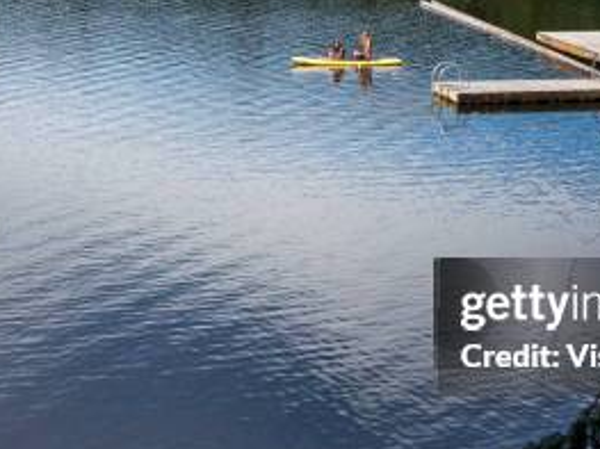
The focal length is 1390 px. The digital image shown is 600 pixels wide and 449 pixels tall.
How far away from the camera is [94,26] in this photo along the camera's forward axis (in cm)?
4155

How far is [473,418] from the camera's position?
675 inches

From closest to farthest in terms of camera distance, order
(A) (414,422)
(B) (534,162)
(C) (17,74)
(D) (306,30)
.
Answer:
(A) (414,422) < (B) (534,162) < (C) (17,74) < (D) (306,30)

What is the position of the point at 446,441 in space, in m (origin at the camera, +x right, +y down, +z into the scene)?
(1.74, 2.57, 16.59)

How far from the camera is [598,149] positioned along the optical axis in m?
29.1

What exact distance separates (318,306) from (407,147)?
9.52 metres

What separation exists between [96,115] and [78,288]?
10.6 metres

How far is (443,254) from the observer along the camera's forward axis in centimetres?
2251

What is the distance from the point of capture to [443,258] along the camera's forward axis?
2151 cm

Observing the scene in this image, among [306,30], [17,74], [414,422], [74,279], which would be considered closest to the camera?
[414,422]

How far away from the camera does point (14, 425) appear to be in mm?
17018

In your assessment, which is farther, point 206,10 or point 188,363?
point 206,10

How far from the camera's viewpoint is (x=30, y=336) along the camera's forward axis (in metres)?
19.5

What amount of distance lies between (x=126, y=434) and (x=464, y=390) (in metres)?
4.32

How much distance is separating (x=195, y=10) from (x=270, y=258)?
2365 cm

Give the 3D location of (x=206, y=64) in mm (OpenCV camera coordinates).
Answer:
(-2483, -4239, 36659)

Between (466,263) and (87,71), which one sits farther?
(87,71)

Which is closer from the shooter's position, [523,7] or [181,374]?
[181,374]

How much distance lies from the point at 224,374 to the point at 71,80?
57.3 ft

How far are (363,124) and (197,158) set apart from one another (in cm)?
494

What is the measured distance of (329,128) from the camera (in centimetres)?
3059

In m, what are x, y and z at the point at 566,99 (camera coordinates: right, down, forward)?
(6.50, -3.06, 33.62)

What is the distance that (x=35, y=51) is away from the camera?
3789cm
